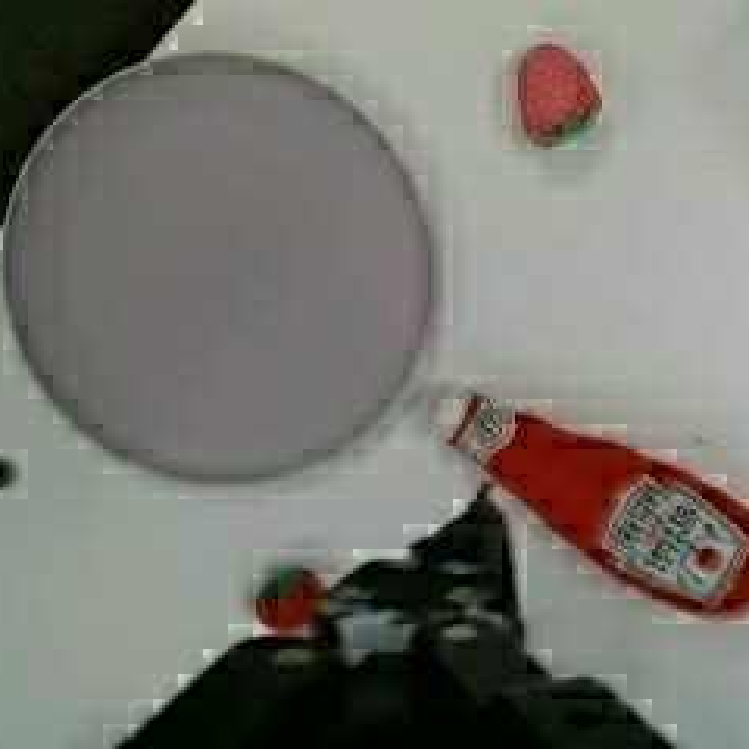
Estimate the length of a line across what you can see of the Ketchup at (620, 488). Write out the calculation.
Real size ~ 6.5 cm
Endpoints: (588, 554), (638, 453)
Apparent size = sqrt((638 - 588)**2 + (554 - 453)**2) = 113 px
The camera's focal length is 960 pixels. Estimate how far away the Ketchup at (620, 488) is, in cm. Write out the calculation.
Depth = focal length * real size / apparent size = 960 * 6.5 / 113 = 55.2 cm
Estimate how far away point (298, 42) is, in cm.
59.5
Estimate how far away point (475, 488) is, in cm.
60.2
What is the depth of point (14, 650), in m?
0.593
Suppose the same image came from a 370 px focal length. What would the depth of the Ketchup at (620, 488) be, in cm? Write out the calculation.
Depth = focal length * real size / apparent size = 370 * 6.5 / 113 = 21.3 cm
